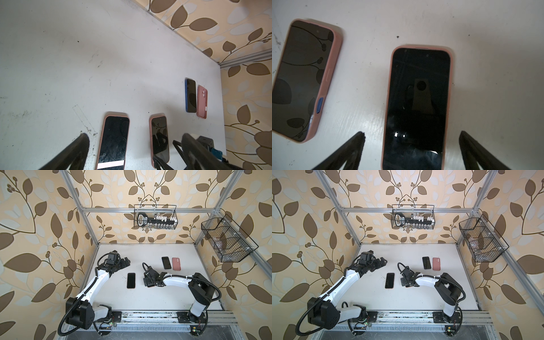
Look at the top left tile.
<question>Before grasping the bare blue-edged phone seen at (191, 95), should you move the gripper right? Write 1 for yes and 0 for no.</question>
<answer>1</answer>
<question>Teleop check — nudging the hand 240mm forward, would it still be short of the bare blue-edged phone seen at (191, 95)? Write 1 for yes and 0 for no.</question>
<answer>1</answer>
